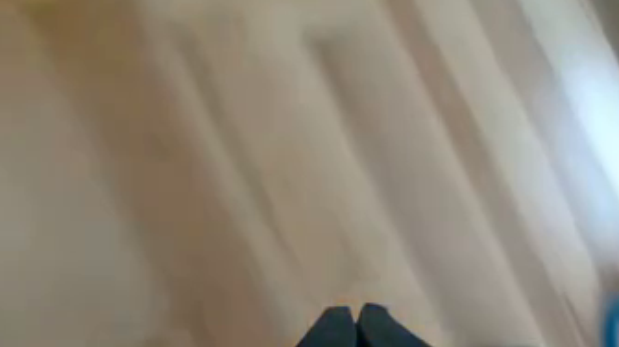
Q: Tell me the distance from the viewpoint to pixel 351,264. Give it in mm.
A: 226
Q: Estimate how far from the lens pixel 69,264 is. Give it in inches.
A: 7.4
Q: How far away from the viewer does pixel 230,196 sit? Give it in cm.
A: 21.4
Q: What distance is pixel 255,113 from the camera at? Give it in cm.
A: 22.5
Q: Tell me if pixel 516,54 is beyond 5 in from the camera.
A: yes
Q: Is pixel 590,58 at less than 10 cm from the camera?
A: no
